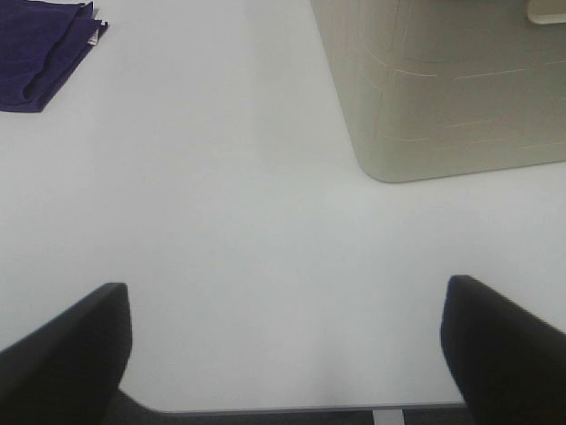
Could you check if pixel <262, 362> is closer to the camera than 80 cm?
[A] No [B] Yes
[B]
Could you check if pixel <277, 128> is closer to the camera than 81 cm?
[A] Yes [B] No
[A]
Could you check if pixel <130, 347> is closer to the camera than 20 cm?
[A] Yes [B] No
[A]
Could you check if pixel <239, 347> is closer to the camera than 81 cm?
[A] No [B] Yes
[B]
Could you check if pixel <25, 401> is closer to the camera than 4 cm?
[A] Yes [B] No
[B]
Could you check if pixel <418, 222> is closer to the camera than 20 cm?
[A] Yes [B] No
[B]
